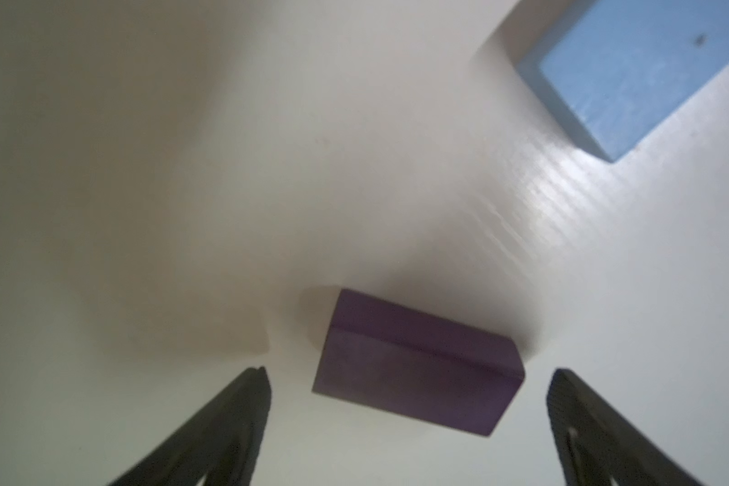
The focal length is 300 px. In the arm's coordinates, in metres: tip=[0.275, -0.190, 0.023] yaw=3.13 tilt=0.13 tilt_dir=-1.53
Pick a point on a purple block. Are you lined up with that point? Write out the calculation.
Purple block: at (405, 362)
Where the gripper would land: (409, 384)
Gap right in the picture ≈ -0.001 m
Gap up in the picture ≈ 0.011 m
Picture right, in the arm's axes = (cos(yaw), sin(yaw)) = (cos(3.13), sin(3.13)) = (-1.000, 0.012)
Picture up, in the arm's axes = (-sin(yaw), cos(yaw)) = (-0.012, -1.000)
Move = gap right × picture right + gap up × picture up = -0.001 × (-1.000, 0.012) + 0.011 × (-0.012, -1.000) = (0.001, -0.011) m
New position = tip + move = (0.275, -0.190) + (0.001, -0.011) = (0.276, -0.201) m
Distance to move = √(0.001² + (-0.011)²) = 0.011 m
Lined up (within 0.02 m)? 0.011 < 0.02, so yes
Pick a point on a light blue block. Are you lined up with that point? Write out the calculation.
Light blue block: at (678, 5)
Where the gripper would land: (409, 384)
Gap right in the picture ≈ 0.049 m
Gap up in the picture ≈ 0.094 m
Picture right, in the arm's axes = (cos(yaw), sin(yaw)) = (cos(3.13), sin(3.13)) = (-1.000, 0.012)
Picture up, in the arm's axes = (-sin(yaw), cos(yaw)) = (-0.012, -1.000)
Move = gap right × picture right + gap up × picture up = 0.049 × (-1.000, 0.012) + 0.094 × (-0.012, -1.000) = (-0.050, -0.093) m
New position = tip + move = (0.275, -0.190) + (-0.050, -0.093) = (0.225, -0.283) m
Distance to move = √((-0.050)² + (-0.093)²) = 0.106 m
Lined up (within 0.02 m)? 0.106 ≥ 0.02, so no
